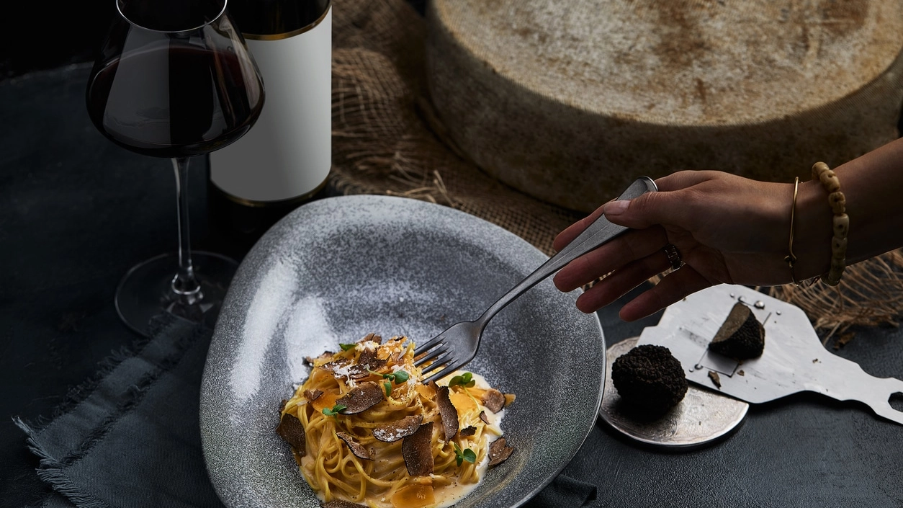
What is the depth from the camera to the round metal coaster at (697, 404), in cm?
94.0
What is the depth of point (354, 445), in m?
0.86
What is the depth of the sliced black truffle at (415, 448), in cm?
84.9
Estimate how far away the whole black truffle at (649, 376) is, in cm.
92.6
